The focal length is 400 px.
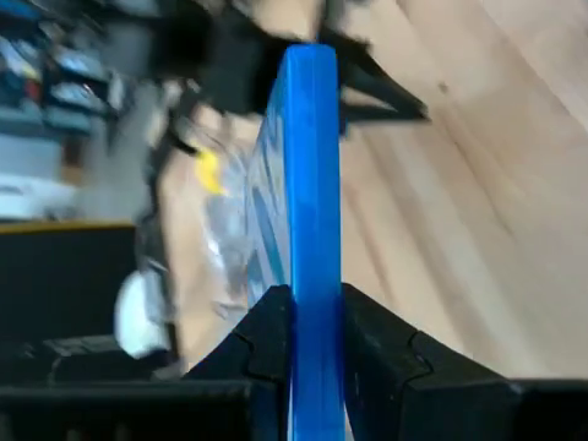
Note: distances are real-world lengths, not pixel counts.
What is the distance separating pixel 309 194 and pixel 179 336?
716 mm

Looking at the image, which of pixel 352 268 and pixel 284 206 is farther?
pixel 352 268

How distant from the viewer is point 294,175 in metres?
0.088

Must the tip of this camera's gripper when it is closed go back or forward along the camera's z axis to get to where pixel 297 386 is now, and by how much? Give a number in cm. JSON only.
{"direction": "back", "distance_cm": 2.5}

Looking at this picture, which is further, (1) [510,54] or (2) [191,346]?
(2) [191,346]

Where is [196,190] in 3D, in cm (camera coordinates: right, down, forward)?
(-17.6, -5.4, 70.6)

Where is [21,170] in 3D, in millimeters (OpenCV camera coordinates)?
(-2598, -473, 3603)

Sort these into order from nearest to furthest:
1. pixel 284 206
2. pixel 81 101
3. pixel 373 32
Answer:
pixel 284 206 → pixel 373 32 → pixel 81 101

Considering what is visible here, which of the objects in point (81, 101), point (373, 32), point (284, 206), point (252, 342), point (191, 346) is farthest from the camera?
point (81, 101)

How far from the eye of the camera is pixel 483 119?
0.297 metres

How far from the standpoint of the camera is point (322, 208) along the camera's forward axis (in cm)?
8.8

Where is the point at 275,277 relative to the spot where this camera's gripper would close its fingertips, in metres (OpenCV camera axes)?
(-0.009, -0.003, 0.008)

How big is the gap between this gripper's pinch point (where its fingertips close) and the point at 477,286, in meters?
0.225

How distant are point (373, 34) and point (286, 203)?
35.7cm

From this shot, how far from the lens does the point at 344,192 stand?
40.8 cm

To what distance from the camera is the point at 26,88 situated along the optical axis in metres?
3.422

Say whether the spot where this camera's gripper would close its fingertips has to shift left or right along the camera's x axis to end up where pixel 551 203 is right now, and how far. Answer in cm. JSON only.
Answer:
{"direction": "right", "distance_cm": 15.8}

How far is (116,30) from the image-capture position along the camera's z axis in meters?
0.255

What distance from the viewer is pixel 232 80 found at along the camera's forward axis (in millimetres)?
257

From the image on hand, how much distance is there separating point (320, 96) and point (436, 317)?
27.1cm

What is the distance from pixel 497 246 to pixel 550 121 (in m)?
0.087

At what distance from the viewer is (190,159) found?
0.735 m

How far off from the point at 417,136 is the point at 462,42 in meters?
0.077

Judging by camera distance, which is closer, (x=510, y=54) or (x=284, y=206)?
(x=284, y=206)

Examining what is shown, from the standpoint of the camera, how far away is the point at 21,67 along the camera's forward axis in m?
3.364

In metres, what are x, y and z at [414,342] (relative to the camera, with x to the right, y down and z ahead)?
(0.021, 0.022, 0.072)

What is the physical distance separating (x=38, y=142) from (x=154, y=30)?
4.181 meters
